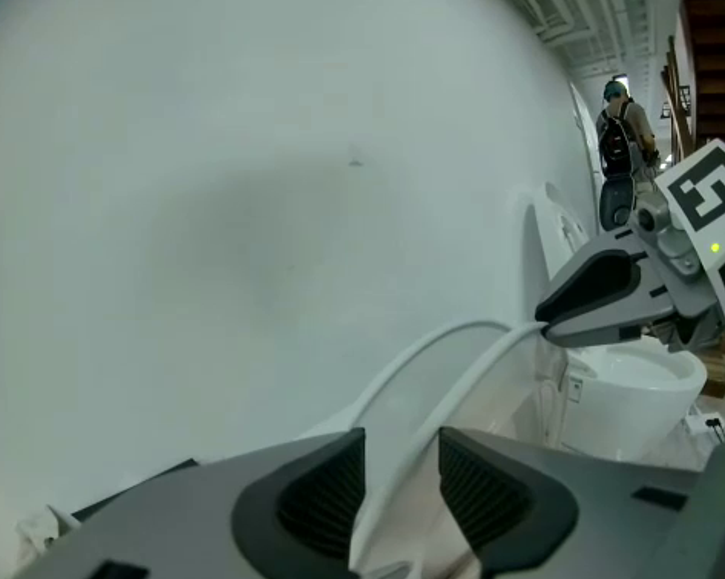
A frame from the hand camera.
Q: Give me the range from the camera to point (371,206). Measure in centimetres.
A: 39.8 cm
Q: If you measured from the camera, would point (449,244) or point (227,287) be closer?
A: Point (227,287)
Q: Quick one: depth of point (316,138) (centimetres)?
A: 34.6 cm
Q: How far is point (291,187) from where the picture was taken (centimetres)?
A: 33.4 cm
